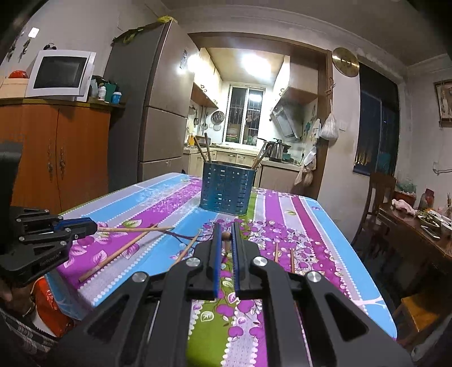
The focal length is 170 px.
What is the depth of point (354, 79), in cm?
118.8
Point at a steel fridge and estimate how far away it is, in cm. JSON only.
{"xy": [148, 64], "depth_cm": 83.9}
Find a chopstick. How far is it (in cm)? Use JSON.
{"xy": [129, 244], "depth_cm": 28.7}
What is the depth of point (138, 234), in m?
0.332
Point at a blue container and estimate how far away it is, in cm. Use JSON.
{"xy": [226, 187], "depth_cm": 49.2}
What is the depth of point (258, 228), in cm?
44.8
